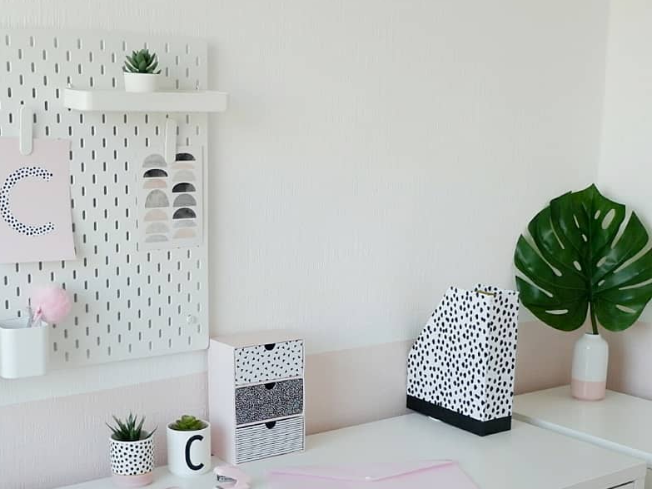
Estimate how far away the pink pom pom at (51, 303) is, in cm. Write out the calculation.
Edge pixels: (30, 305), (71, 305)
True size: about 6.9 cm
Size in the image = 71 - 30 = 41 px
Focal length: about 940 px
Depth = focal length * true size / size in the image = 940 * 6.9 / 41 = 158.2 cm
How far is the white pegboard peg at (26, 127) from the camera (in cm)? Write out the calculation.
Edge pixels: (26, 105), (25, 156)
True size: about 8.1 cm
Size in the image = sqrt((26 - 25)^2 + (156 - 105)^2) = 51 px
Depth = focal length * true size / size in the image = 940 * 8.1 / 51 = 149.3 cm
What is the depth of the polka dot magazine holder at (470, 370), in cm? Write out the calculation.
Edge pixels: (479, 285), (480, 436)
True size: about 30.2 cm
Size in the image = sqrt((480 - 479)^2 + (436 - 285)^2) = 151 px
Depth = focal length * true size / size in the image = 940 * 30.2 / 151 = 188.0 cm
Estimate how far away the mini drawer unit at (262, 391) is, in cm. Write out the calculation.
Edge pixels: (256, 333), (256, 460)
True size: about 23.5 cm
Size in the image = 460 - 333 = 127 px
Depth = focal length * true size / size in the image = 940 * 23.5 / 127 = 173.9 cm
